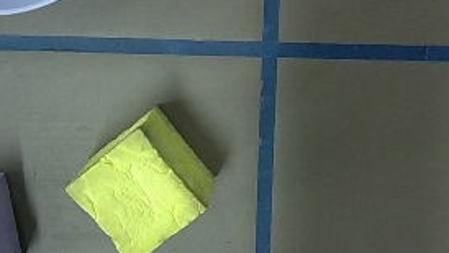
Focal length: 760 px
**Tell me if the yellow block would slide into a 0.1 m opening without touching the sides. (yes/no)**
yes

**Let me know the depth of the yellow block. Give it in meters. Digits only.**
0.436

